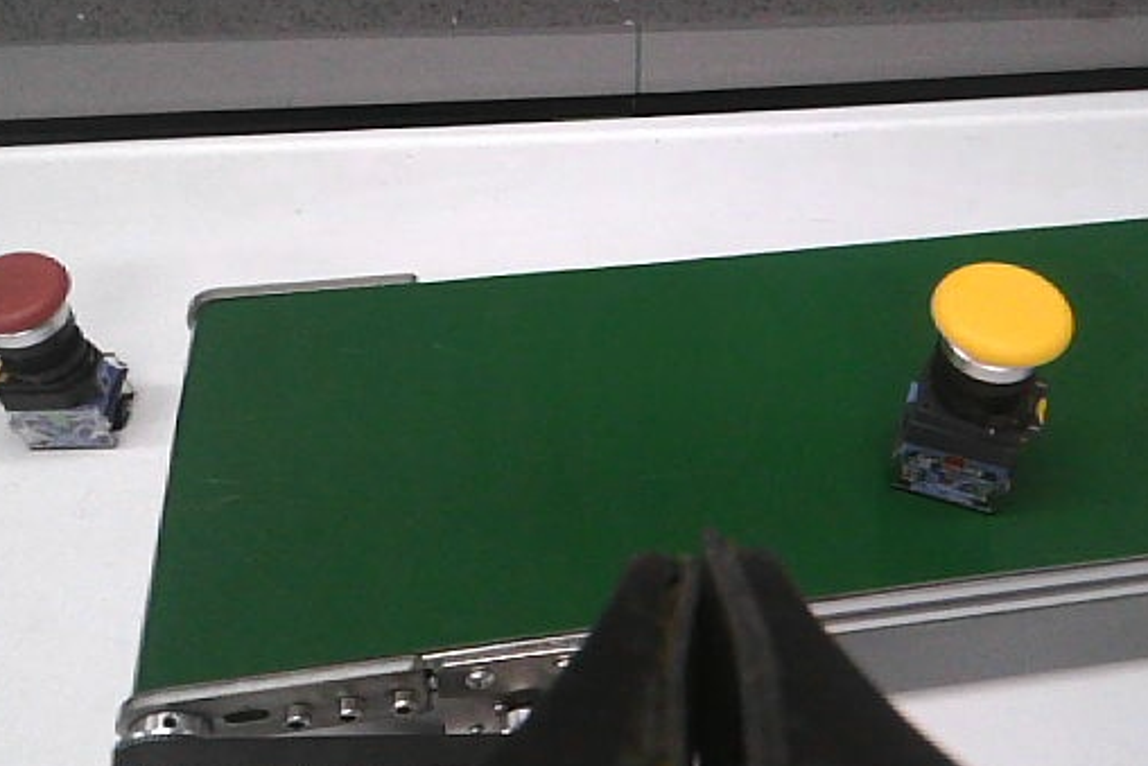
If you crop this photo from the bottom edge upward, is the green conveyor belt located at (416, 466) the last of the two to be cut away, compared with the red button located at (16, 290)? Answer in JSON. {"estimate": "no"}
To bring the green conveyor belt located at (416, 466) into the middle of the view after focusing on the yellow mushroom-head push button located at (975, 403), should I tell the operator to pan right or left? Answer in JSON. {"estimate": "left"}
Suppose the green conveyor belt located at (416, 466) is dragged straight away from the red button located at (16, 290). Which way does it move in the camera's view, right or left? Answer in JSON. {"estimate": "right"}
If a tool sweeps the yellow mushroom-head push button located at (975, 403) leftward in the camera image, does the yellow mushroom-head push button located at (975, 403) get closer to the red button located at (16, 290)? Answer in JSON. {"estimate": "yes"}
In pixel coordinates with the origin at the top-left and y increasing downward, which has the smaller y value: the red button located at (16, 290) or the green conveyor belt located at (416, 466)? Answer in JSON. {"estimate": "the red button"}
